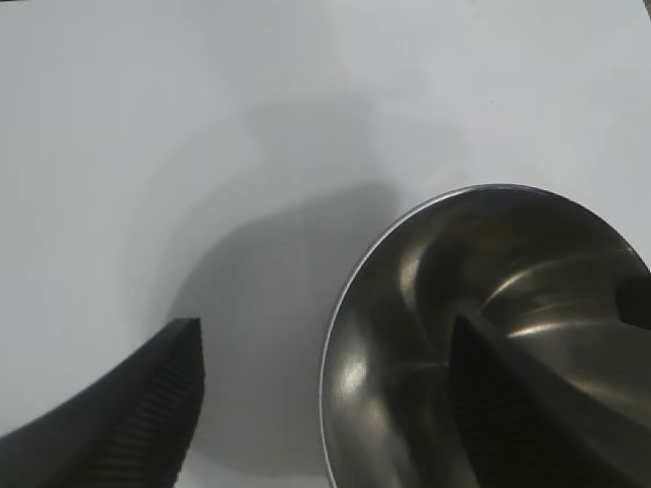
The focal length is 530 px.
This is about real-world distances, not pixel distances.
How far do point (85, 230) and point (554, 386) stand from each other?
27.4 centimetres

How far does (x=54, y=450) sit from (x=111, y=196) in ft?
0.838

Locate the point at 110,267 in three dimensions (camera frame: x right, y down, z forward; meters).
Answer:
(-0.126, 0.022, 0.298)

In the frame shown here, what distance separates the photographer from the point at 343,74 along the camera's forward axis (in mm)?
363

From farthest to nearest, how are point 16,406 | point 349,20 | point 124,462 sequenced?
point 349,20
point 16,406
point 124,462

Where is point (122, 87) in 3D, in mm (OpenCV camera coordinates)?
(-126, -84, 314)

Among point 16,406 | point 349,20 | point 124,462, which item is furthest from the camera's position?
point 349,20

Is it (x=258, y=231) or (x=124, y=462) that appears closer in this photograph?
(x=124, y=462)

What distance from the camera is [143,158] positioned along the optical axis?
1.020 feet

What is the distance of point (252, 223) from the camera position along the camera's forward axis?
0.328 m

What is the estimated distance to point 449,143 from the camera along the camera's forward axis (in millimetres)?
386

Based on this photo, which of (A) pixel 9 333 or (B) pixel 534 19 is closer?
(A) pixel 9 333

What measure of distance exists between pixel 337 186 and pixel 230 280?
96 mm

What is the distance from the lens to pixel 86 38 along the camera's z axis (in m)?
0.312

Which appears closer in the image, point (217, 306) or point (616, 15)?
point (217, 306)

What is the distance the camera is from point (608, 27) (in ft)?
1.521

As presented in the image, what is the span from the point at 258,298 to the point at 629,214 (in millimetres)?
329

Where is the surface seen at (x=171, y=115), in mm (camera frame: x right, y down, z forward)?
(-99, -70, 320)

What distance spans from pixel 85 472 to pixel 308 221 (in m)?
0.277

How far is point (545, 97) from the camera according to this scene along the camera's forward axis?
0.428 meters

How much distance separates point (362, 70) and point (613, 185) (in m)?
0.243

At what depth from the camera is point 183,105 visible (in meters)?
0.324

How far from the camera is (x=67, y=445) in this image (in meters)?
0.070
